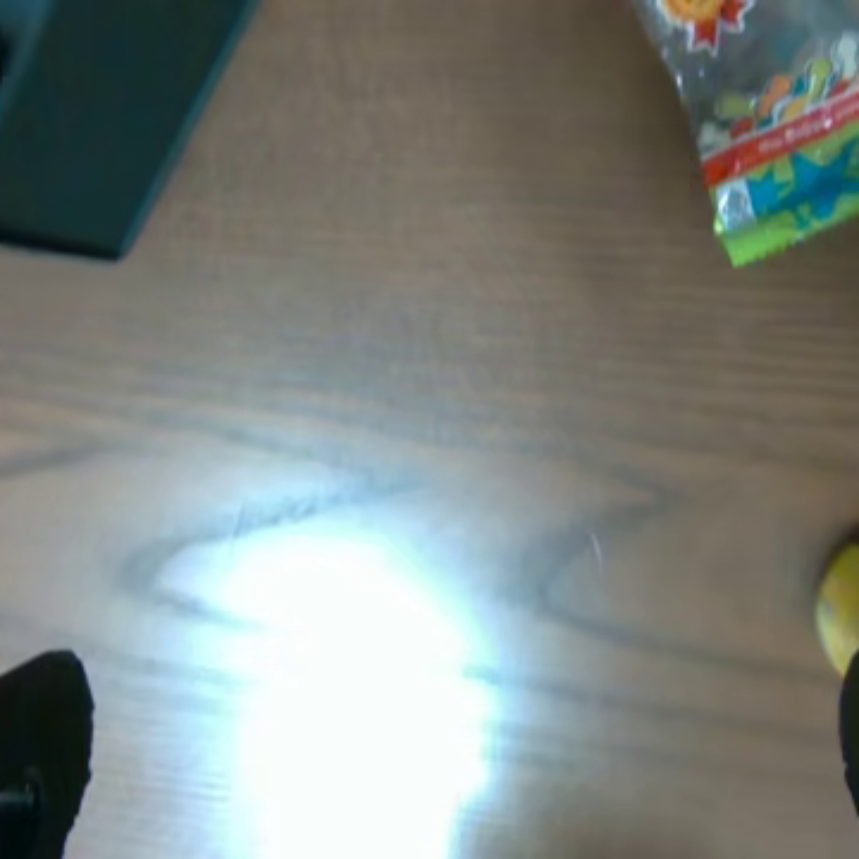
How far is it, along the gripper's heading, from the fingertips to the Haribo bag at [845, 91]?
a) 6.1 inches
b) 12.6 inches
a)
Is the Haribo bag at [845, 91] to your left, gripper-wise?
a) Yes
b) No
b)
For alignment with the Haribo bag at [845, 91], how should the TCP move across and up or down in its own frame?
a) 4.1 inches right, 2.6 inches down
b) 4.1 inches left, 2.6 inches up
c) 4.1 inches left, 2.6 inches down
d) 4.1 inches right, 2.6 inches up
d)
